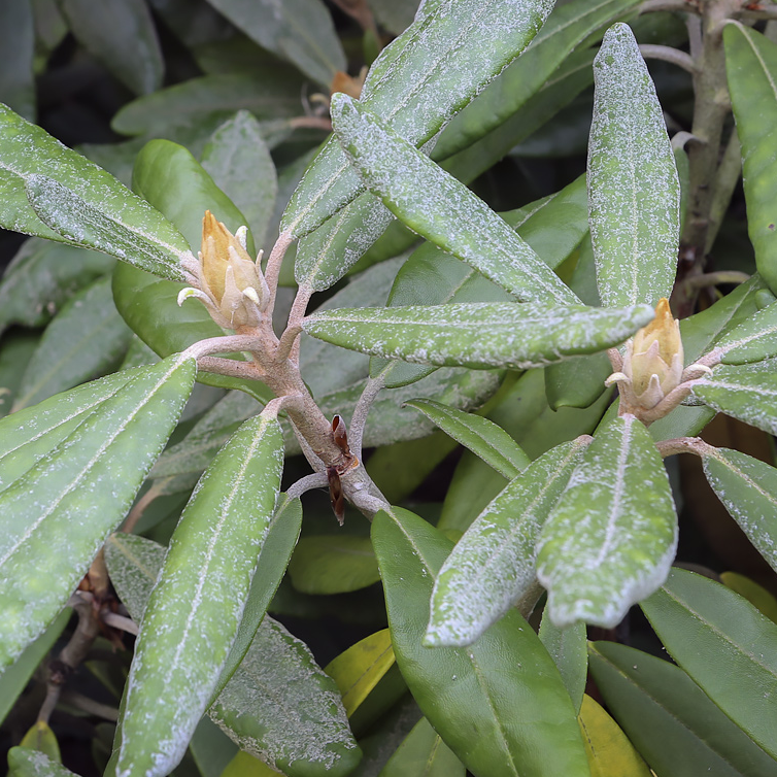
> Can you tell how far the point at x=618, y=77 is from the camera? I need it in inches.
about 10.7 in
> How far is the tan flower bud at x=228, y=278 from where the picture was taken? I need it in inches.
about 10.0 in
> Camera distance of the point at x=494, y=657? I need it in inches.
about 10.0 in
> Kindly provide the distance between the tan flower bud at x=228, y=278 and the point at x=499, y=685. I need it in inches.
about 4.1 in
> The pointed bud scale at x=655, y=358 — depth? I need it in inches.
about 9.8 in
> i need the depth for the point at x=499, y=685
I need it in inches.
about 9.8 in
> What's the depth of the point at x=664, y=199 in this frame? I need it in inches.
about 10.6 in
